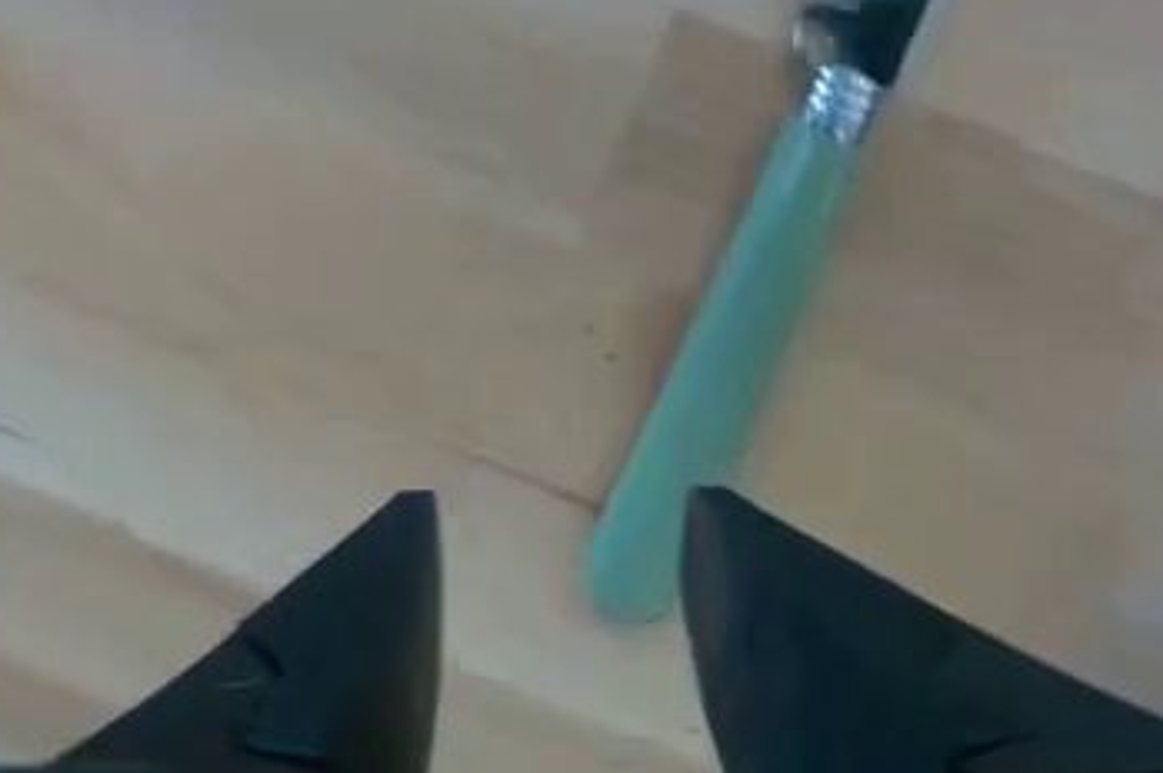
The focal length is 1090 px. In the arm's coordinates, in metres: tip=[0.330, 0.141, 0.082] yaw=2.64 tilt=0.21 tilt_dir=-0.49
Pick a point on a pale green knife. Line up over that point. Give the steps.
Pale green knife: pixel (731, 354)
Going straight down, the gripper lands at: (645, 296)
Error right in the image ~ 0.016 m
Error up in the image ~ -0.008 m
Image right, in the arm's axes = (cos(yaw), sin(yaw)) = (cos(2.64), sin(2.64)) = (-0.877, 0.481)
Image up, in the arm's axes = (-sin(yaw), cos(yaw)) = (-0.481, -0.877)
Move = error right * image right + error up * image up = 0.016 * (-0.877, 0.481) + (-0.008) * (-0.481, -0.877) = (-0.010, 0.015) m
Target = tip + move = (0.330, 0.141) + (-0.010, 0.015) = (0.320, 0.156) m
Length of the move = sqrt((-0.010)**2 + 0.015**2) = 0.018 m
Lined up before the move (within 0.02 m)? 0.018 < 0.02, so yes
